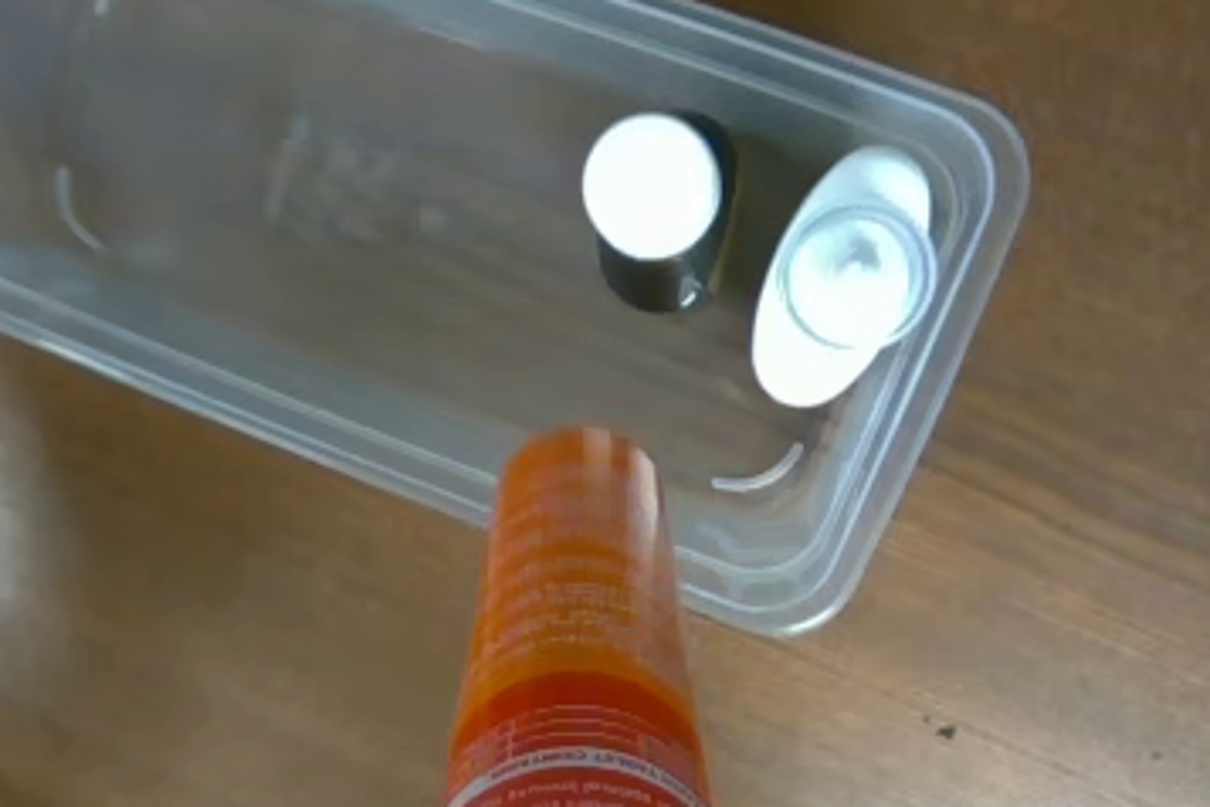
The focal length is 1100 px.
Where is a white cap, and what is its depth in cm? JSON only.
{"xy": [652, 178], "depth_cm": 24.5}
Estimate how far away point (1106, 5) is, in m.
0.32
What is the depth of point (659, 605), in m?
0.12
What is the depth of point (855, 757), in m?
0.38
